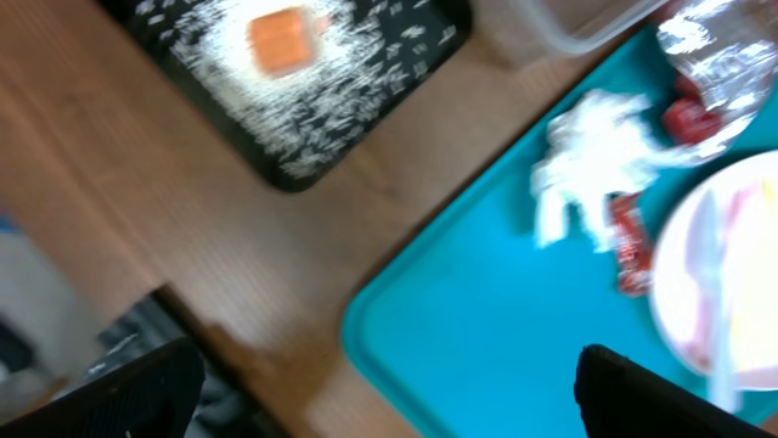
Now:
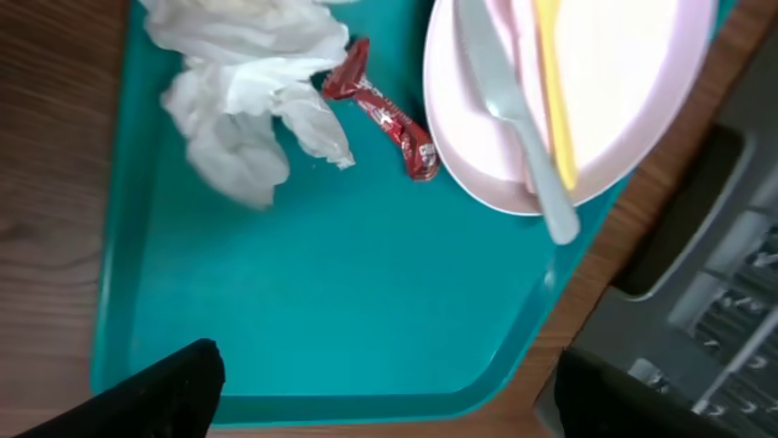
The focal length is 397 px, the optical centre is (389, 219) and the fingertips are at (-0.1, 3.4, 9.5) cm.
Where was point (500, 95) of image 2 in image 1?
[708, 269]
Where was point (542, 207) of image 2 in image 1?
[713, 375]
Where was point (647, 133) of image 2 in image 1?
out of view
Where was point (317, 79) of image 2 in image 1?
[612, 195]
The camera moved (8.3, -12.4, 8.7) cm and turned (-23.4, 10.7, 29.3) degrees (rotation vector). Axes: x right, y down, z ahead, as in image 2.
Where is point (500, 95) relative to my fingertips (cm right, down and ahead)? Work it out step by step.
In image 1: (708, 269)
Lens distortion: small
Without the rotation = (708, 269) rotated by (23.4, -10.7, -29.3) degrees = (573, -32)
Shift in y = -32 - 95 = -127 px
Pixels from centre = -32 - 219 = -251 px
Depth = (focal length * move down - pixels from centre * move ahead) / shift = (397 * (-12.4) - (-251) * 8.7) / (-127) = (-4922.8 - (-2183.7)) / (-127) = -2739.1 / (-127) = 21.6 cm
Right of the camera = (x - centre x) * depth / focal length = (500 - 389) * 21.6 / 397 = 6.0 cm
Down from the camera = (y - centre y) * depth / focal length = (95 - 219) * 21.6 / 397 = -6.7 cm
From the fingertips = (right, down, depth) - fingertips = (6.0, -6.7, 21.6) - (-0.1, 3.4, 9.5) = (6.1, -10.1, 12.1) cm
Between the fingers? no
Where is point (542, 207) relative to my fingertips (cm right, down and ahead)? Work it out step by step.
In image 1: (713, 375)
Lens distortion: small
Without the rotation = (713, 375) rotated by (23.4, -10.7, -29.3) degrees = (599, 66)
Shift in y = 66 - 207 = -141 px
Pixels from centre = 66 - 219 = -153 px
Depth = (focal length * move down - pixels from centre * move ahead) / shift = (397 * (-12.4) - (-153) * 8.7) / (-141) = (-4922.8 - (-1331.1)) / (-141) = -3591.7 / (-141) = 25.5 cm
Right of the camera = (x - centre x) * depth / focal length = (542 - 389) * 25.5 / 397 = 9.8 cm
Down from the camera = (y - centre y) * depth / focal length = (207 - 219) * 25.5 / 397 = -0.8 cm
From the fingertips = (right, down, depth) - fingertips = (9.8, -0.8, 25.5) - (-0.1, 3.4, 9.5) = (9.9, -4.2, 16.0) cm
Between the fingers? no
